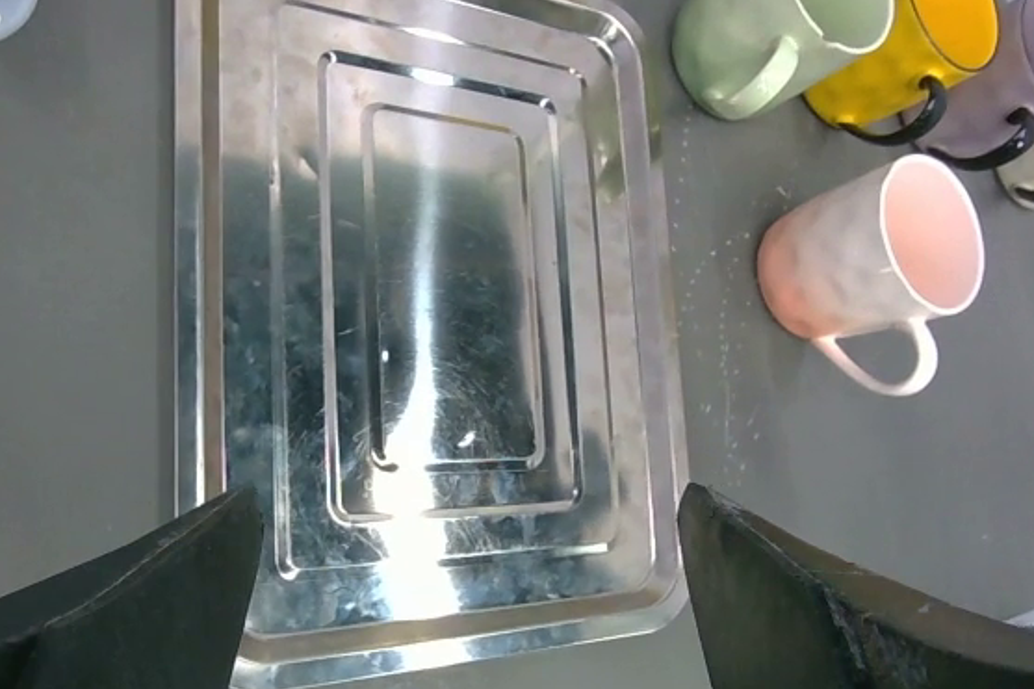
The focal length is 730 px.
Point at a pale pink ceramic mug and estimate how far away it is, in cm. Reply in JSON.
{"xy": [884, 253], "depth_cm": 36.7}
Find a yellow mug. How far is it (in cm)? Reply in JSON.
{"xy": [942, 41], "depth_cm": 43.3}
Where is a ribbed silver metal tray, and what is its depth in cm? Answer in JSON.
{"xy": [426, 329], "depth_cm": 34.6}
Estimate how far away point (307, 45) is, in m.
0.336
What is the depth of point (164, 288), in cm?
29.7
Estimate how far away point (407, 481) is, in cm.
33.2
